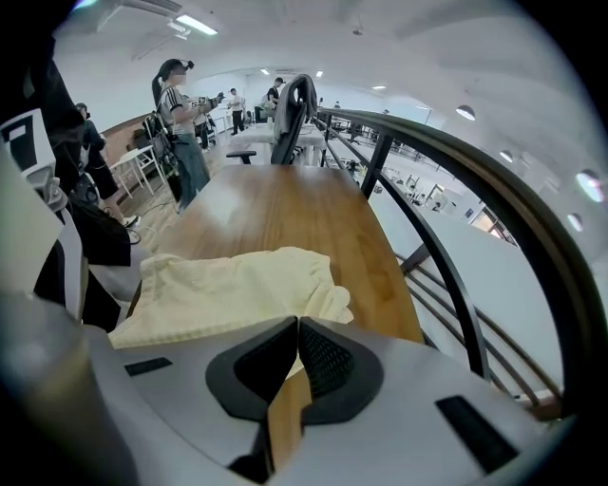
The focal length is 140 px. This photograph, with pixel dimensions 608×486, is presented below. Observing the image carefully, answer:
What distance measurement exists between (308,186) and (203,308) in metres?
0.466

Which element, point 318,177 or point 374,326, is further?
point 318,177

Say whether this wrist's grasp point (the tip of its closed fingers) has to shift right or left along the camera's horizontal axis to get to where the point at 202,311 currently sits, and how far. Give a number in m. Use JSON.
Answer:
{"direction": "left", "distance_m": 0.163}

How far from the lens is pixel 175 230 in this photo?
31.4cm

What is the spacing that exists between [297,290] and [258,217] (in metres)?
0.228

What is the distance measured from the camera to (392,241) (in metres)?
2.049

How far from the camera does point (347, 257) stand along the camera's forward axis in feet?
1.005

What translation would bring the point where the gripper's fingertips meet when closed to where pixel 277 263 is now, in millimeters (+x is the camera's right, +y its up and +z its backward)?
(-42, 20, -163)

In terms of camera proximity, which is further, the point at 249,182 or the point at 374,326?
the point at 249,182

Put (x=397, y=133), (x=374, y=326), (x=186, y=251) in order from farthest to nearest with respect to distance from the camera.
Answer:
(x=397, y=133) → (x=186, y=251) → (x=374, y=326)

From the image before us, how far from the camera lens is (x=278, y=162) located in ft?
2.478

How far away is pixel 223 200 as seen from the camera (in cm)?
40.5

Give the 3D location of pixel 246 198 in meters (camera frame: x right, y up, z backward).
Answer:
(-0.178, 0.149, -0.416)

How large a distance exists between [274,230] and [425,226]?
1.302 ft

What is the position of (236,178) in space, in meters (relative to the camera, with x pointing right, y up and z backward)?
(-0.264, 0.265, -0.497)

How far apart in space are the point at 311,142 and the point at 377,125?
29.92 inches

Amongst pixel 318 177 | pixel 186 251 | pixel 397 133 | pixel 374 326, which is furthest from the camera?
pixel 318 177

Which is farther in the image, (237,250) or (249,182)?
(249,182)

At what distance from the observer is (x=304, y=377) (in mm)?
168

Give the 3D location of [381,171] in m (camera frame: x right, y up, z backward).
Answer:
(0.340, 0.328, -0.533)

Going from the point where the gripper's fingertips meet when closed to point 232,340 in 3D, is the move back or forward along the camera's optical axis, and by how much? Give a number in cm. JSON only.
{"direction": "back", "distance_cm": 3.9}

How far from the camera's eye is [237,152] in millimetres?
958

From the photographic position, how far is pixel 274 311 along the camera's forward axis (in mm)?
203

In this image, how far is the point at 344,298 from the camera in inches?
8.96

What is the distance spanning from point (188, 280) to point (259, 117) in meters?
2.069

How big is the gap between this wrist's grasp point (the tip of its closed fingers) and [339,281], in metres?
0.183

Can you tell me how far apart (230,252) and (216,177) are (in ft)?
1.354
